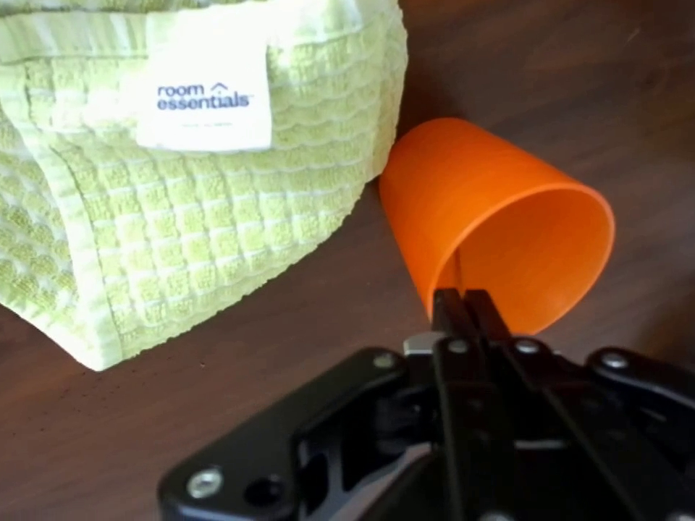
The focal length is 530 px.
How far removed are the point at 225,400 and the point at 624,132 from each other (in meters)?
0.26

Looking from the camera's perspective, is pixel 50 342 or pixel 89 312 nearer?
pixel 89 312

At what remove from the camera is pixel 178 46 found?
139mm

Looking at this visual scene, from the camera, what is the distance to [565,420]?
0.09m

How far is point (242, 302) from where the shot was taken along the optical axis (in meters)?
0.27

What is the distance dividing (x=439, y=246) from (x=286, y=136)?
0.06 metres

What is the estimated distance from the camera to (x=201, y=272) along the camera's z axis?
0.600 ft

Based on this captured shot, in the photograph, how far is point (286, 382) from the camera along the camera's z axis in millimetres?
315

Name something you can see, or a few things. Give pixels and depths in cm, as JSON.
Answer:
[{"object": "orange cup", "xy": [450, 189], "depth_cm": 18.5}, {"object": "spoon", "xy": [457, 270], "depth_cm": 23.0}, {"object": "crumpled yellow-green towel", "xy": [226, 210], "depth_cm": 17.9}]

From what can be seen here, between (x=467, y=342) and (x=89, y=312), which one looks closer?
(x=467, y=342)

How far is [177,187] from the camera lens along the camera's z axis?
0.17 metres

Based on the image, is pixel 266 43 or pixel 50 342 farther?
pixel 50 342

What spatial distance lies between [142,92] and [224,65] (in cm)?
2.5

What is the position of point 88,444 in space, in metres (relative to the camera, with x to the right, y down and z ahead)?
(-0.142, 0.101, 0.296)

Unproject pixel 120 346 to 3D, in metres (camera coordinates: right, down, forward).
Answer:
(-0.077, 0.029, 0.183)

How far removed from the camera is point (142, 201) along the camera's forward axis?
17.4 cm

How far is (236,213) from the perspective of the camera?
18.1 cm

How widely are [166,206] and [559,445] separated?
0.14 m
